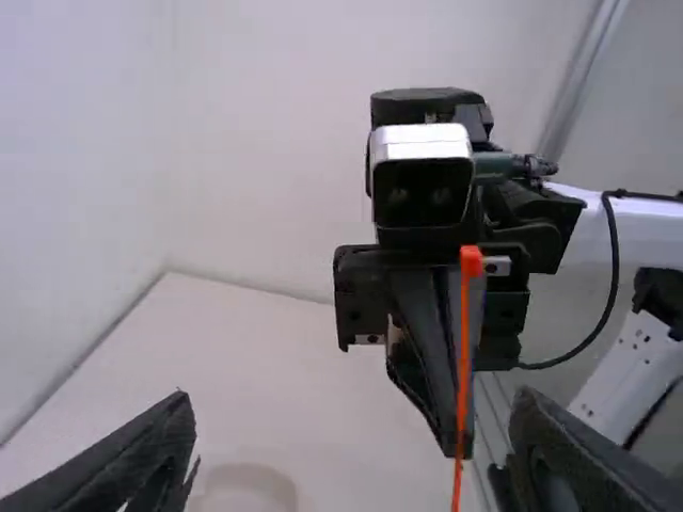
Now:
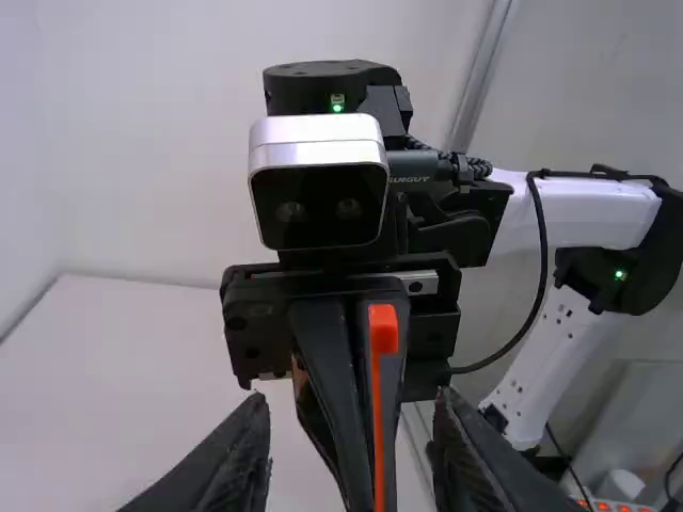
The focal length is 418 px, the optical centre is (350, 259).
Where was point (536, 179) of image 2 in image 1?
[611, 198]
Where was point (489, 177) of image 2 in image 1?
[565, 193]
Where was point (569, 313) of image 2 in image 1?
[647, 338]
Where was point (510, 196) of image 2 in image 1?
[583, 210]
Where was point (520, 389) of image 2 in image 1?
[590, 413]
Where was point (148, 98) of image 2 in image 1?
[255, 122]
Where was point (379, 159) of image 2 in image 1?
[467, 155]
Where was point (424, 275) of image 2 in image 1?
[498, 259]
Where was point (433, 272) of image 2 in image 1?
[507, 257]
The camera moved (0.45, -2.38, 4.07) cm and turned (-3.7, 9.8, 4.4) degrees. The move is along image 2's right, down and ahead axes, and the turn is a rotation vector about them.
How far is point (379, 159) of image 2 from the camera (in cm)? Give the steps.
Match in image 1: (467, 155)
Lens distortion: small
Without the rotation = (467, 155) rotated by (3.7, -9.8, -4.4) degrees = (385, 124)
Disparity in y = 124 - 159 = -35 px
Pixels from centre = 124 - 259 = -135 px
Depth = (focal length · move down - pixels from centre · move ahead) / disparity = (418 · (-2.38) - (-135) · 4.07) / (-35) = (-994.84 - (-549.45)) / (-35) = -445.39 / (-35) = 12.7 cm
